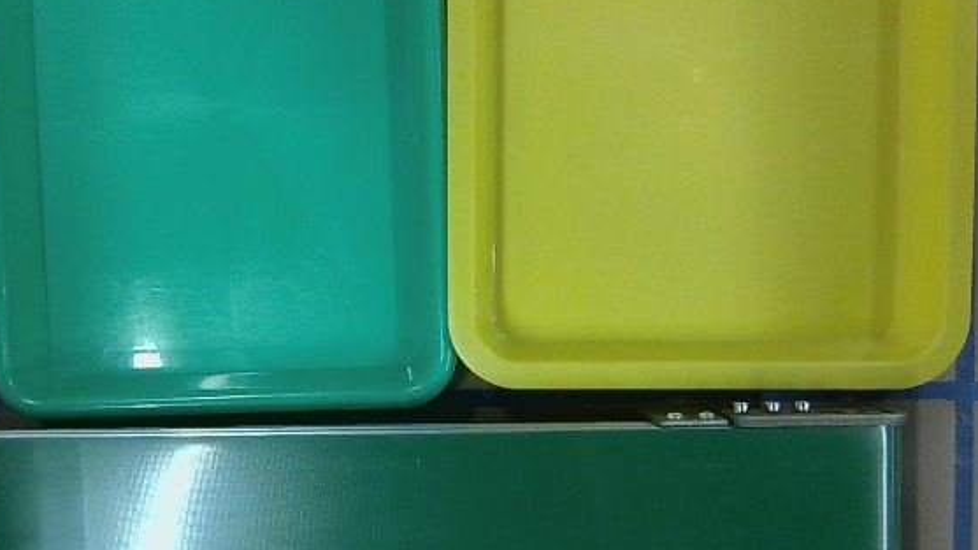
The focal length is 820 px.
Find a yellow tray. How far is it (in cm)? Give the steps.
Location: (699, 150)
Edges: (450, 155), (973, 155)
Size in the image = 973 - 450 = 523 px
Real size ~ 26.3 cm
Distance = focal length * real size / size in the image = 820 * 26.3 / 523 = 41.2 cm
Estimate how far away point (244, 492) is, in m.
0.394
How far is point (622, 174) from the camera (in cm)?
44.3
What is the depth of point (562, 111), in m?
0.442
